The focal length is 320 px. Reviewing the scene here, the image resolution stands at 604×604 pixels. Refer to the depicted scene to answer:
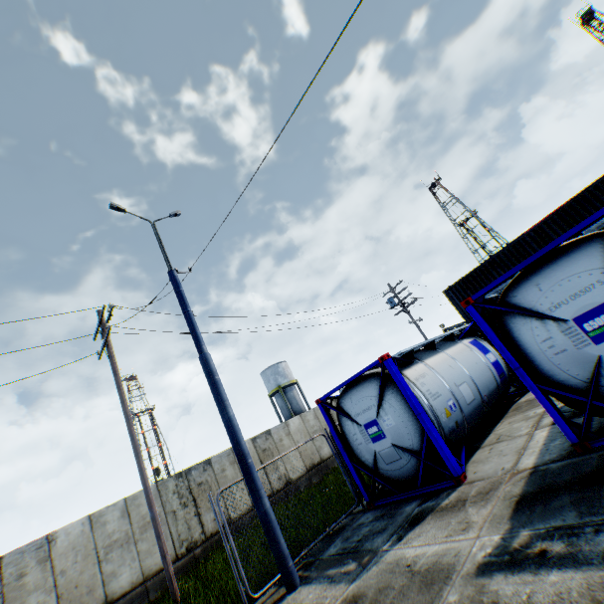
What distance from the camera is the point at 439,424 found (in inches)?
295

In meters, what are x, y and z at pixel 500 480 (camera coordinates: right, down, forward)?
(3.61, 3.25, 5.88)

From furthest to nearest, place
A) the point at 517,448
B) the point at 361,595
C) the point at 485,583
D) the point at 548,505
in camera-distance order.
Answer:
the point at 517,448 > the point at 361,595 > the point at 548,505 > the point at 485,583

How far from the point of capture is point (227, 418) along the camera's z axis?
730cm

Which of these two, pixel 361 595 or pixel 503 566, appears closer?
pixel 503 566

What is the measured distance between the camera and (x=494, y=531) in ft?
14.6

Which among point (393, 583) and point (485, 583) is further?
point (393, 583)

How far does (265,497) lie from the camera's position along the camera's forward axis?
676cm

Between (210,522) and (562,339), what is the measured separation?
587 inches

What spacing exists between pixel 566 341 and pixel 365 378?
14.4 ft

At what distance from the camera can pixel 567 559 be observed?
130 inches

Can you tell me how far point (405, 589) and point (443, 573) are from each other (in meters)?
0.55

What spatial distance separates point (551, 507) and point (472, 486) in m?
2.19

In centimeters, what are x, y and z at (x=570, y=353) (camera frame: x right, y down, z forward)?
(443, 86, 529)

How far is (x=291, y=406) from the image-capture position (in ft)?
137

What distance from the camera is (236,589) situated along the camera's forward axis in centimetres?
702

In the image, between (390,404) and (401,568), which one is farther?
(390,404)

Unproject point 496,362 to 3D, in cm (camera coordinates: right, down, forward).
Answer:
(682, 215, 1128)

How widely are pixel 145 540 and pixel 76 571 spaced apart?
7.24 ft

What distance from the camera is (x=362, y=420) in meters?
8.39

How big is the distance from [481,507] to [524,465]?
138 centimetres

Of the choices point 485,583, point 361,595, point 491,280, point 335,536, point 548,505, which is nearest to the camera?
point 485,583

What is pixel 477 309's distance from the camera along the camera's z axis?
20.5 feet
